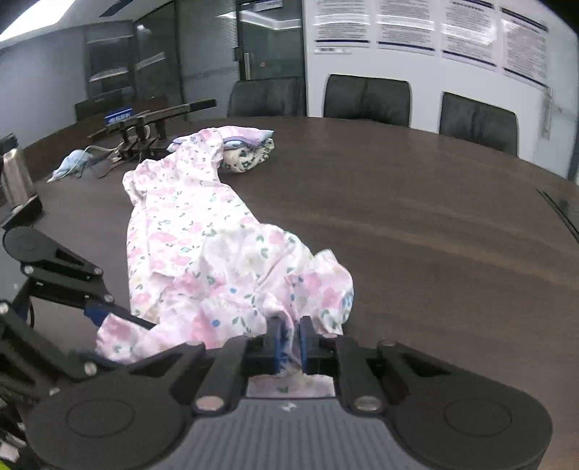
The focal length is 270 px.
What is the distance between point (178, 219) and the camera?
23.7 cm

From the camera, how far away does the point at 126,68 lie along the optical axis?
289.8cm

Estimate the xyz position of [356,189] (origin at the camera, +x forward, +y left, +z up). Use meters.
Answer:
(0.377, -0.096, 0.105)

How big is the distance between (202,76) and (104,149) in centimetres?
317.6

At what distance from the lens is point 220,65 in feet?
9.589

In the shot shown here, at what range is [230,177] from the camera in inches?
17.32

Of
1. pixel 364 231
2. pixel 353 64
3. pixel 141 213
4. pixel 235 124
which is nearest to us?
pixel 141 213

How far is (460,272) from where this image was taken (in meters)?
0.228

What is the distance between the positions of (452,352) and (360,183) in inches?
11.90

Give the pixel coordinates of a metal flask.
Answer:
(15, 174)

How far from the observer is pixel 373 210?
0.327m

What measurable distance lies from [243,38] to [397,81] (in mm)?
2655

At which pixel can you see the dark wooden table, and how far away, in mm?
[434, 224], 297 mm

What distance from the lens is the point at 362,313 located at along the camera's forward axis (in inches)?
7.70

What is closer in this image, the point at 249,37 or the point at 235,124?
the point at 235,124

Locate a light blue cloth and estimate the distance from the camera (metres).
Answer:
(69, 163), 0.734 metres

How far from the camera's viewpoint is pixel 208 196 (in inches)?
10.32

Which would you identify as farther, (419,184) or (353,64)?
(353,64)

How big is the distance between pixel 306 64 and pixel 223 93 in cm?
128.0

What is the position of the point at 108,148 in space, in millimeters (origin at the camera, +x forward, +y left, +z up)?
(877, 762, 476)
